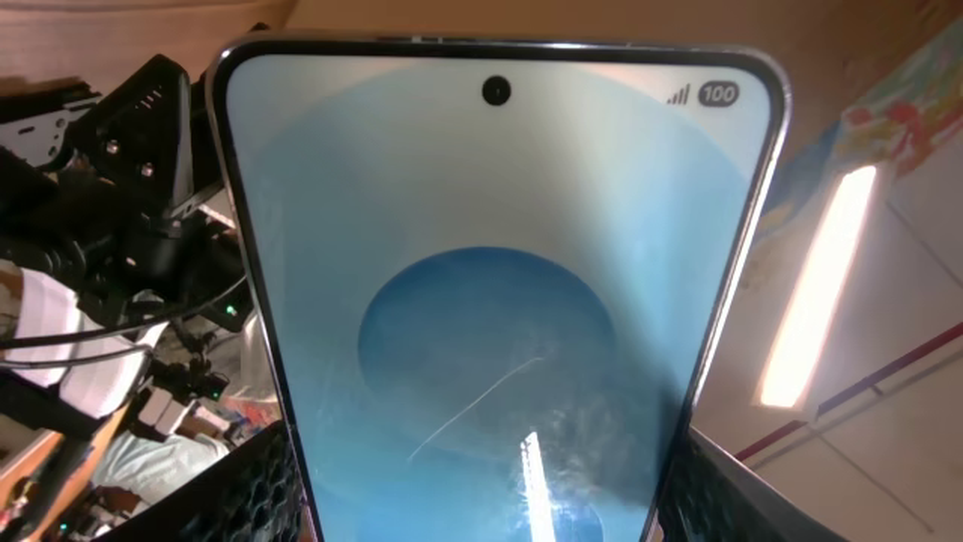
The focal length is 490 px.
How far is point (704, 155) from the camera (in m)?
0.062
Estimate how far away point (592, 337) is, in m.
0.075
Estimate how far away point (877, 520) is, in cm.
214.8
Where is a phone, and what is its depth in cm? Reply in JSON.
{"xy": [497, 193], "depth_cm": 6.5}
